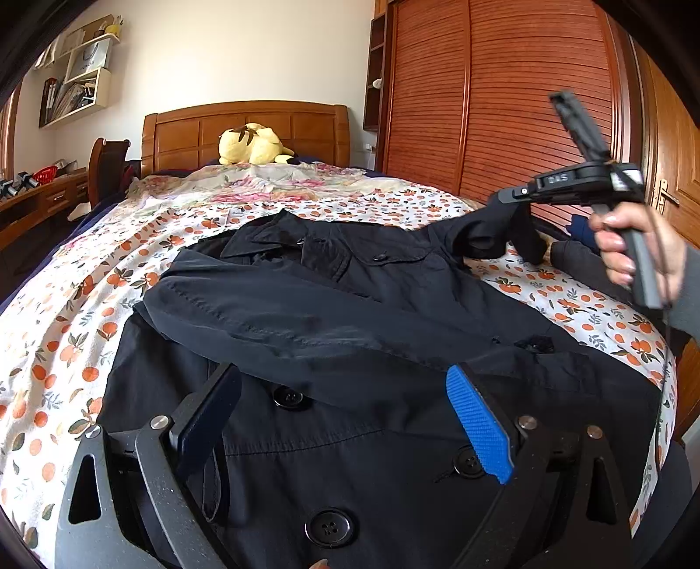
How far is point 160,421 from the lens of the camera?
0.066 metres

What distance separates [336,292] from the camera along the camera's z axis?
11.40 inches

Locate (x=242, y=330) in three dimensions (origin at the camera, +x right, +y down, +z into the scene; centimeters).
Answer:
(-8.8, 3.0, 22.8)

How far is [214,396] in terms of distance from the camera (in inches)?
3.29

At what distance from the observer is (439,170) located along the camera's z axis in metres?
1.161

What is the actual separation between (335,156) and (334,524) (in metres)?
2.017

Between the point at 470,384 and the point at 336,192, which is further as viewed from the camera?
the point at 336,192

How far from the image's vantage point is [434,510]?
105 millimetres

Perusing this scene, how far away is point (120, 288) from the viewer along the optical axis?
0.967 feet

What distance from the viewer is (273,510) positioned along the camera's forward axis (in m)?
0.103

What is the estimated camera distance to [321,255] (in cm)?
39.9

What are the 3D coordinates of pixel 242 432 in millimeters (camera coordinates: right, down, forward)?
(-61, 84, 145)

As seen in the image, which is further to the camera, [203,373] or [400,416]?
[203,373]

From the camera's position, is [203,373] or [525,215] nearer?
[203,373]

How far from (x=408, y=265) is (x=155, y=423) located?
37.2 centimetres

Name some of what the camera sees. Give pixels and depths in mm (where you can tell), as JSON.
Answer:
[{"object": "white wall", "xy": [245, 57]}, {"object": "wooden headboard", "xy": [245, 114], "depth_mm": 1417}, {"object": "desk", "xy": [40, 206]}]

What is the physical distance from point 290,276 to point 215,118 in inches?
66.87

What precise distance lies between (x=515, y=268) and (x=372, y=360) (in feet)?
1.378
